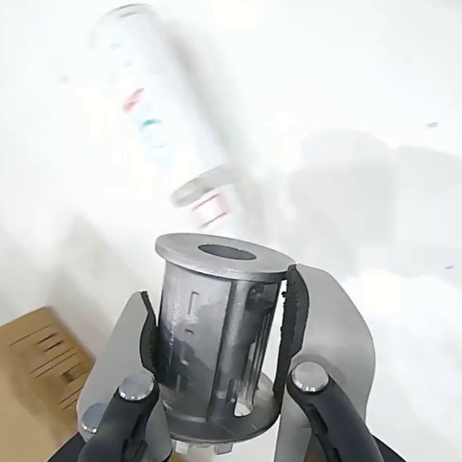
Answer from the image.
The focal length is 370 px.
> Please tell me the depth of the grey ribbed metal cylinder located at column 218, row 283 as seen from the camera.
10.4 cm
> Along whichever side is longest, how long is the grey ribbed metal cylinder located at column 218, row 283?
6.5 cm
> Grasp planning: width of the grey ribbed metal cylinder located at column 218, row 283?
3.3 cm
